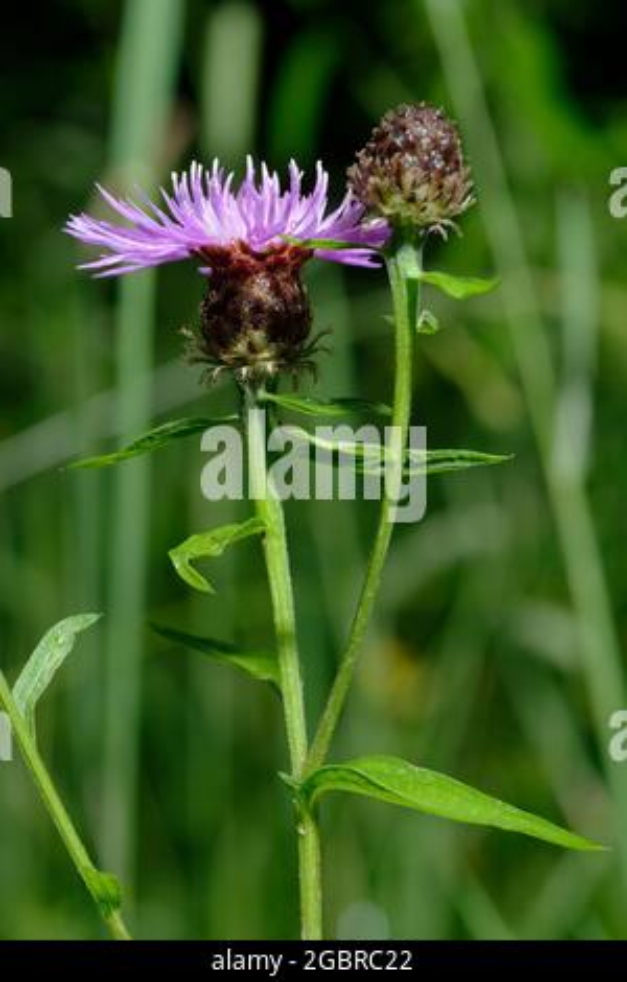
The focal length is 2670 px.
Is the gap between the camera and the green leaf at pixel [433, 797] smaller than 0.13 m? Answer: No
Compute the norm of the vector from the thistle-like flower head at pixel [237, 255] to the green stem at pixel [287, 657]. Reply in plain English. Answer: My estimate is 0.054 m.
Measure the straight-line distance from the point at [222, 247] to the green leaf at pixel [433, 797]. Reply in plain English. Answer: My estimate is 0.078 m.
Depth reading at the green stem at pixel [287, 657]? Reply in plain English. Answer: It's roughly 0.315 m from the lens.
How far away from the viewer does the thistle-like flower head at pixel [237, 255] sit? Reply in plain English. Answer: 0.336 m.
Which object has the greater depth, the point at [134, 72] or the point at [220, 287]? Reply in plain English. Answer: The point at [134, 72], I'd say.
